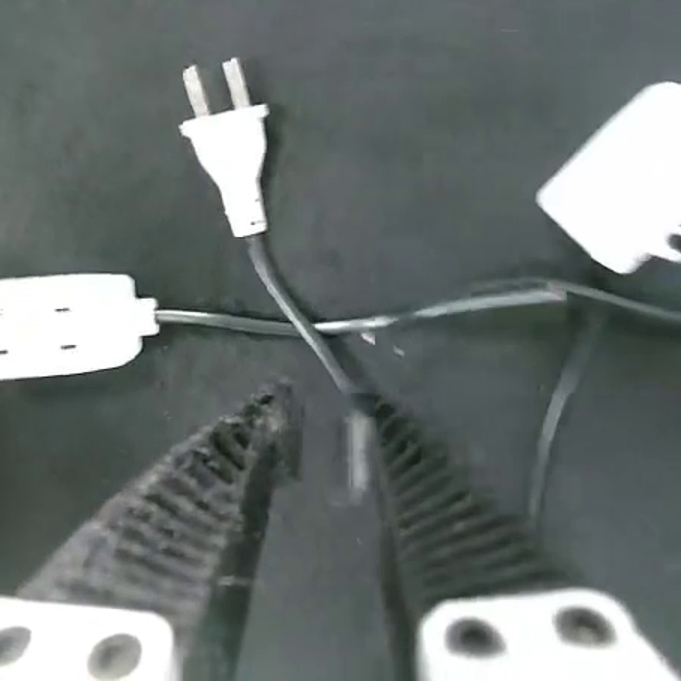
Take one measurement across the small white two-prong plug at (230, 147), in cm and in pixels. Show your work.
True size ≈ 2.3 cm
Opposite edges: (193, 147), (265, 148)
Apparent size = √((265 - 193)² + (148 - 147)²) = 72 px
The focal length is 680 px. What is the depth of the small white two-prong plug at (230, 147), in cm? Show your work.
Distance from the camera = focal length × true size / apparent size = 680 × 2.3 / 72 = 21.7 cm
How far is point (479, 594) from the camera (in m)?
0.08
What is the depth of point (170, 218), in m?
0.22
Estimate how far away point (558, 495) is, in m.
0.23
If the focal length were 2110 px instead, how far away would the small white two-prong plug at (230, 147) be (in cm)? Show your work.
Distance from the camera = focal length × true size / apparent size = 2110 × 2.3 / 72 = 67.4 cm
